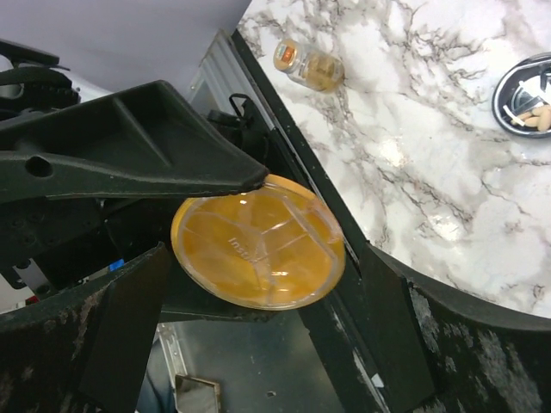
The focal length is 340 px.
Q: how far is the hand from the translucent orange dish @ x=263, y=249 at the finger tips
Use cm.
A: 0.4 centimeters
